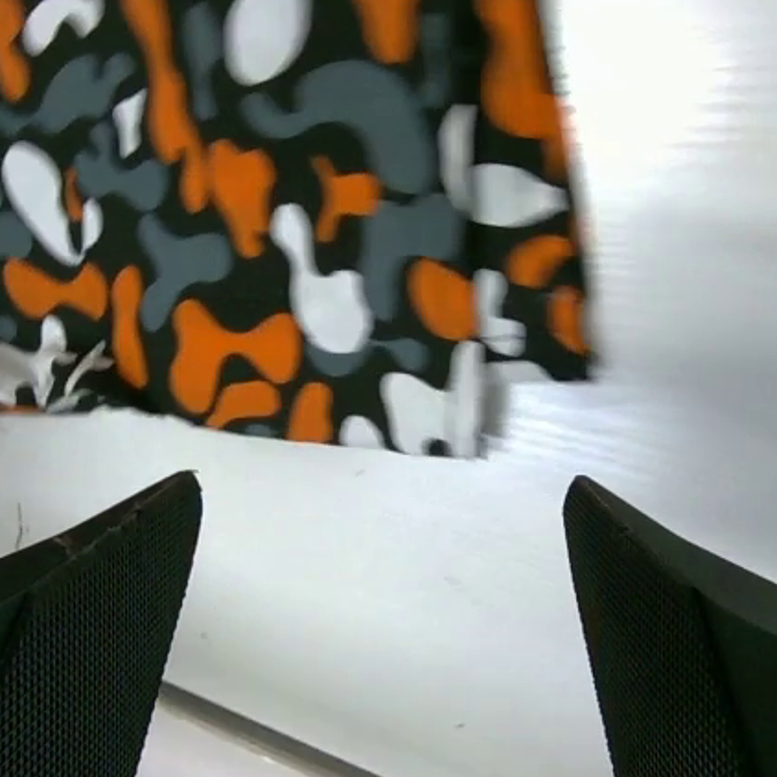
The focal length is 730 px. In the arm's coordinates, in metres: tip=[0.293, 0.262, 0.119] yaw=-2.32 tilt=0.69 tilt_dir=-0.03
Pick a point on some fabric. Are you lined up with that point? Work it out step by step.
Fabric: at (238, 196)
Where the gripper would land, going straight down: (541, 360)
Offset right in the picture ≈ -0.112 m
Offset up in the picture ≈ 0.046 m
Picture right, in the arm's axes = (cos(yaw), sin(yaw)) = (cos(-2.32), sin(-2.32)) = (-0.681, -0.732)
Picture up, in the arm's axes = (-sin(yaw), cos(yaw)) = (0.732, -0.681)
Move = offset right × picture right + offset up × picture up = -0.112 × (-0.681, -0.732) + 0.046 × (0.732, -0.681) = (0.110, 0.051) m
New position = tip + move = (0.293, 0.262) + (0.110, 0.051) = (0.403, 0.313) m
Length of the move = √(0.110² + 0.051²) = 0.121 m
Lined up (within 0.02 m)? 0.121 ≥ 0.02, so no
